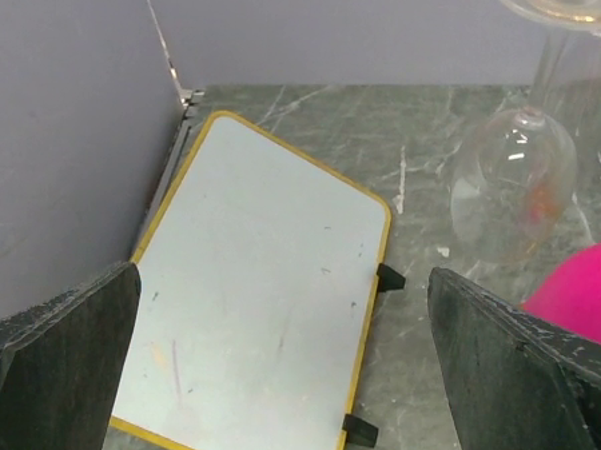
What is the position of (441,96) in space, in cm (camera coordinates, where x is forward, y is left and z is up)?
(68.8, -18.5, 16.9)

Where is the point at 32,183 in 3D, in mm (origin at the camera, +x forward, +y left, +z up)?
(439, 229, 36)

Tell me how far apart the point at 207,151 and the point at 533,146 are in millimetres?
285

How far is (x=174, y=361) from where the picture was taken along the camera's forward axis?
1.254ft

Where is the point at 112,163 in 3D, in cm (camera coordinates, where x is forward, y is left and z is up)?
(57.2, 20.8, 6.8)

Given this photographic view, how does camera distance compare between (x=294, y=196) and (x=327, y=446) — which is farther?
(x=294, y=196)

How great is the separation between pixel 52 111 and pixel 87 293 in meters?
0.400

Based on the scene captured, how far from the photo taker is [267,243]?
46.3 centimetres

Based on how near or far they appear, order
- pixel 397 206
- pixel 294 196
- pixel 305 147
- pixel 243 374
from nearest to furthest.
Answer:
pixel 243 374 → pixel 294 196 → pixel 397 206 → pixel 305 147

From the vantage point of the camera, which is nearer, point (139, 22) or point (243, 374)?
point (243, 374)

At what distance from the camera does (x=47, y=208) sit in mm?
460

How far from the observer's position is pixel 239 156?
1.607ft

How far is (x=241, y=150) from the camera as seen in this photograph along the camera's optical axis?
494 millimetres

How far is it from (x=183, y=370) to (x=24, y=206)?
0.196m

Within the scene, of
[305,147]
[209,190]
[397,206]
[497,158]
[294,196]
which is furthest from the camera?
[305,147]

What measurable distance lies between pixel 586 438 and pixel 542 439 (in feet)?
0.040

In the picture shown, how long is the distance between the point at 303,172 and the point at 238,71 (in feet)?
0.917

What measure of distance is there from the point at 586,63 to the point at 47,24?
618 mm

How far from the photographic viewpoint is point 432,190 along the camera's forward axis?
59.5 cm

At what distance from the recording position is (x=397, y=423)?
1.466ft

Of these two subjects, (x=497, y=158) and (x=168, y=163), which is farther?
(x=168, y=163)

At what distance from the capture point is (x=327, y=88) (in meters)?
0.719

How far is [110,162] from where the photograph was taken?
0.565 metres
